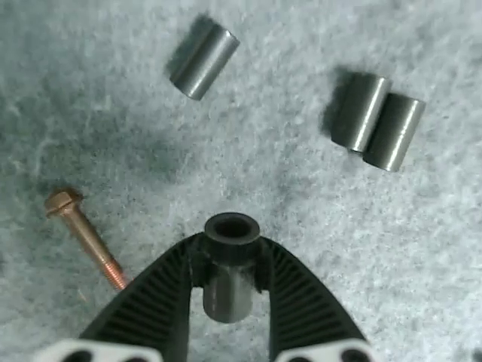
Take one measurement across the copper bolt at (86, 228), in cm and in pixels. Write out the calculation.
True size ≈ 5.5 cm
Edges: (54, 193), (119, 264)
Apparent size = √((119 − 54)² + (264 − 193)²) = 96 px
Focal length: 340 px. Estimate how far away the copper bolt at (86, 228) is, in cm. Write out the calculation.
Depth = focal length × true size ÷ apparent size = 340 × 5.5 ÷ 96 = 19.5 cm
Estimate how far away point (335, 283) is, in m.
0.19
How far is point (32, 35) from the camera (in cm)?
17.1
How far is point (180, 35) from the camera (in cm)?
16.4
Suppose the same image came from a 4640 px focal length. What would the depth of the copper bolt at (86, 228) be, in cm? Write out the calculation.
Depth = focal length × true size ÷ apparent size = 4640 × 5.5 ÷ 96 = 265.8 cm
